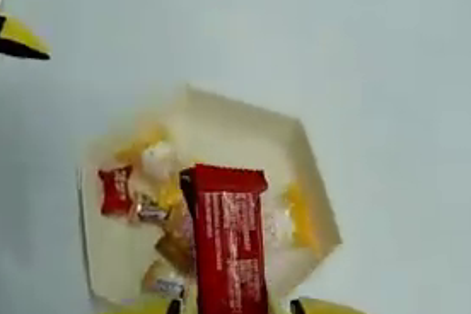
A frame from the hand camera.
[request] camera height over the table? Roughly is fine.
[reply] 0.31 m.
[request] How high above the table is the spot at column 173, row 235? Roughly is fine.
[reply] 0.02 m.
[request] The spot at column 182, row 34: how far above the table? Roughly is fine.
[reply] 0.00 m.
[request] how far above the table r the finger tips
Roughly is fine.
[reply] 0.17 m.
